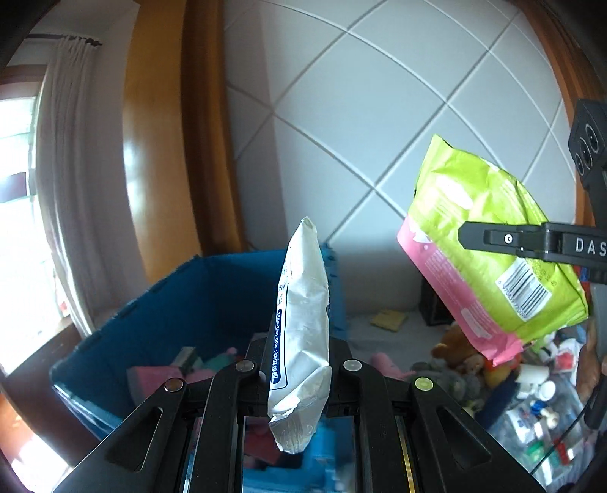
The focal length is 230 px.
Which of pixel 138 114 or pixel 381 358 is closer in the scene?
pixel 381 358

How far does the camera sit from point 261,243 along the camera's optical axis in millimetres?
806

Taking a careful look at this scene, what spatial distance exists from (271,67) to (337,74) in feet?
0.739

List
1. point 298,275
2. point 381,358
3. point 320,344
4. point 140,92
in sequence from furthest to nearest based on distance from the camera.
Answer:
1. point 140,92
2. point 381,358
3. point 298,275
4. point 320,344

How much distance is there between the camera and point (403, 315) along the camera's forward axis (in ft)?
2.426

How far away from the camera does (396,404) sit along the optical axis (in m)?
0.062

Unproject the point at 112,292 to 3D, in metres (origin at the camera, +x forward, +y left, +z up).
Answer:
(1.054, 1.104, -0.197)

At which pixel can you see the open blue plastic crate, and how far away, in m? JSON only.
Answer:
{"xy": [197, 300], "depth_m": 0.604}

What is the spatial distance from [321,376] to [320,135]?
727mm

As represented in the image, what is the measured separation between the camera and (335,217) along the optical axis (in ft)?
2.411

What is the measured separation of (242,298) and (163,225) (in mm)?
360

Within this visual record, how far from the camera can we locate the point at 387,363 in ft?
1.476

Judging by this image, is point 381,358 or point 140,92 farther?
point 140,92

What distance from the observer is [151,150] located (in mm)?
596

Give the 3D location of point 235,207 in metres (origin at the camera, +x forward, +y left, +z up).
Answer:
(0.685, 0.194, 0.159)

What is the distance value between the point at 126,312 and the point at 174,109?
599 mm

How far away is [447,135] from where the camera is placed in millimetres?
573

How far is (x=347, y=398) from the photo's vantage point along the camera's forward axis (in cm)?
6.7
